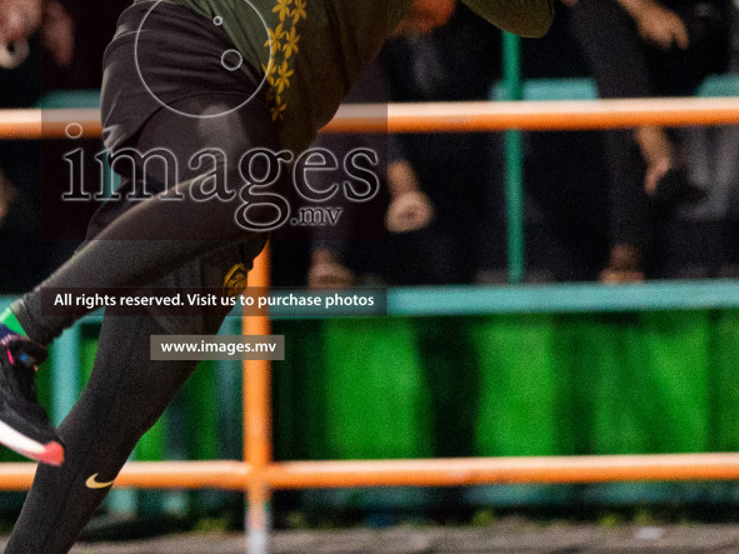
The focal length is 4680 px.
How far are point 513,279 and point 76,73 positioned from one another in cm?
173

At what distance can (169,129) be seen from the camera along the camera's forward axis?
8879 mm

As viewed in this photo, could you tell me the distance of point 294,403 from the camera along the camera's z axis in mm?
15666

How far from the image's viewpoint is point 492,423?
15.7 m

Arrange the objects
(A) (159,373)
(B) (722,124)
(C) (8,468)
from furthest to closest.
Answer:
(B) (722,124) → (C) (8,468) → (A) (159,373)

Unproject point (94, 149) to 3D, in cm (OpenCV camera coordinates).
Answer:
(-88, -41, 1501)

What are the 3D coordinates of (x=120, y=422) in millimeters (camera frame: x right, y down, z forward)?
(-471, 275, 8851)

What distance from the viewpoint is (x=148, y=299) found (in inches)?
350

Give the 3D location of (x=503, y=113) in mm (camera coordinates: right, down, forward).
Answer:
(387, -474, 13544)

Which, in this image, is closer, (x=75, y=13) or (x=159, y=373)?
(x=159, y=373)

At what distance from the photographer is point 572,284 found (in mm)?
15427

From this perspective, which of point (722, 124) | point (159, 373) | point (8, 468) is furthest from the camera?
point (722, 124)

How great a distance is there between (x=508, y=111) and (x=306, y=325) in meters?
2.20

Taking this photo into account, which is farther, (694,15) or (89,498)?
(694,15)

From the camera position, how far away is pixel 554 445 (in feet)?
51.4

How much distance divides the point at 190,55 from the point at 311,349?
6.61 metres

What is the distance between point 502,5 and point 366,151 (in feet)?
23.0

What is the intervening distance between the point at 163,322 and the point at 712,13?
7.56m

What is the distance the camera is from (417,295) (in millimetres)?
15349

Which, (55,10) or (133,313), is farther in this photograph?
(55,10)

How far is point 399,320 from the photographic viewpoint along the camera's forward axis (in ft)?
51.5

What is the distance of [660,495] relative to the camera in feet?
51.7

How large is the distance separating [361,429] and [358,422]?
3 centimetres
